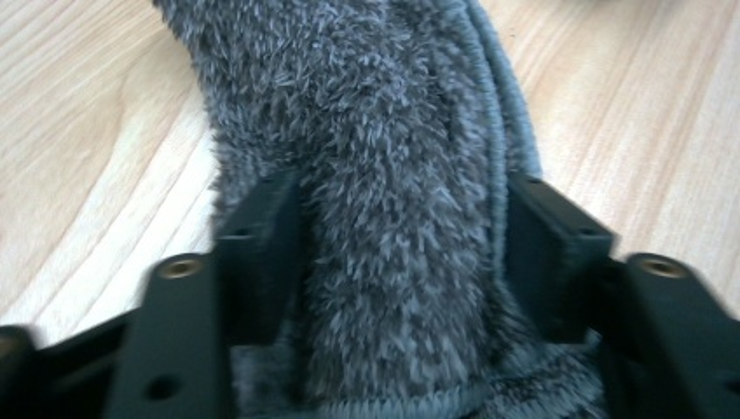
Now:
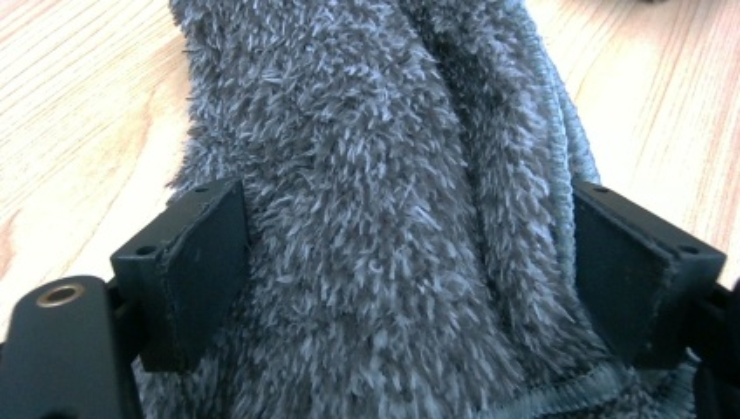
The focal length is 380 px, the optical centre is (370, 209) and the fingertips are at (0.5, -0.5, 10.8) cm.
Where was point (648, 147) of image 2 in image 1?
[594, 143]
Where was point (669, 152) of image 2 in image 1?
[612, 149]
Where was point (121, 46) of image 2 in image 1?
[90, 27]
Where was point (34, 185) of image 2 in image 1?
[12, 171]
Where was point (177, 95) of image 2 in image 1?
[149, 81]
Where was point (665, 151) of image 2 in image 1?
[609, 147]
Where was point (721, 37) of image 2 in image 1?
[678, 33]
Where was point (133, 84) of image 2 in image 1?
[105, 68]
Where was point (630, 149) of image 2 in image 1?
[577, 144]
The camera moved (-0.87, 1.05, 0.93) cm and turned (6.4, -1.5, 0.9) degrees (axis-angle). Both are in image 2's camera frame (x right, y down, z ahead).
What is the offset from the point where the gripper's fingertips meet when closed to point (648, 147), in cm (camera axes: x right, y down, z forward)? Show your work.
In image 1: (594, 143)
Lens distortion: small
Corrected for the turn = (594, 143) rotated by (-6.4, 1.5, -0.9) degrees = (604, 182)
Shift in x = 604 - 648 = -44 px
Pixels from centre = 604 - 370 = 234 px
Depth = (focal length * move right - pixels from centre * move ahead) / shift = (380 * (-0.87) - 234 * 0.93) / (-44) = (-330.6 - 217.62) / (-44) = -548.22 / (-44) = 12.5 cm
Right of the camera ≈ 9.3 cm
Down from the camera ≈ -2.1 cm
From the fingertips = (right, down, depth) - fingertips = (9.3, -2.1, 12.5) - (0.5, -0.5, 10.8) = (8.8, -1.6, 1.7) cm
Between the fingers? no
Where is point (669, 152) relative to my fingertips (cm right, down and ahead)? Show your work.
In image 1: (612, 149)
Lens distortion: small
Corrected for the turn = (612, 149) rotated by (-6.4, 1.5, -0.9) degrees = (623, 187)
Shift in x = 623 - 669 = -46 px
Pixels from centre = 623 - 370 = 253 px
Depth = (focal length * move right - pixels from centre * move ahead) / shift = (380 * (-0.87) - 253 * 0.93) / (-46) = (-330.6 - 235.29) / (-46) = -565.89 / (-46) = 12.3 cm
Right of the camera = (x - centre x) * depth / focal length = (669 - 370) * 12.3 / 380 = 9.7 cm
Down from the camera = (y - centre y) * depth / focal length = (152 - 209) * 12.3 / 380 = -1.8 cm
From the fingertips = (right, down, depth) - fingertips = (9.7, -1.8, 12.3) - (0.5, -0.5, 10.8) = (9.2, -1.3, 1.5) cm
Between the fingers? no
